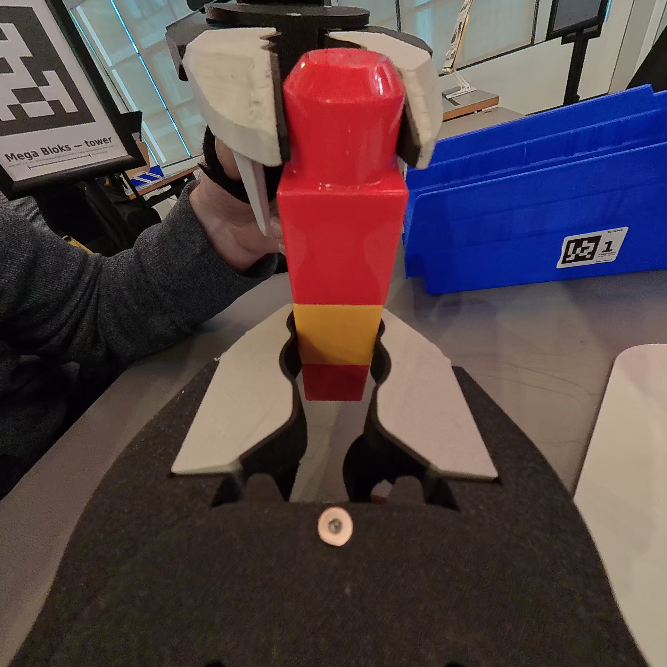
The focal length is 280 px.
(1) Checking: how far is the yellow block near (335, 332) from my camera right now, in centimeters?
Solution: 10.4 centimeters.
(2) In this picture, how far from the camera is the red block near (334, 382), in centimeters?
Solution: 13.0 centimeters.
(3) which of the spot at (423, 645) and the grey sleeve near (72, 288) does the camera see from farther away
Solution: The grey sleeve near (72, 288).
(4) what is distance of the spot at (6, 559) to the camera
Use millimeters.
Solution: 189 millimeters.
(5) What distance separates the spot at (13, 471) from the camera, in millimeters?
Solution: 246 millimeters.
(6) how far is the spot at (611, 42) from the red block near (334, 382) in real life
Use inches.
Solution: 216.2 inches.
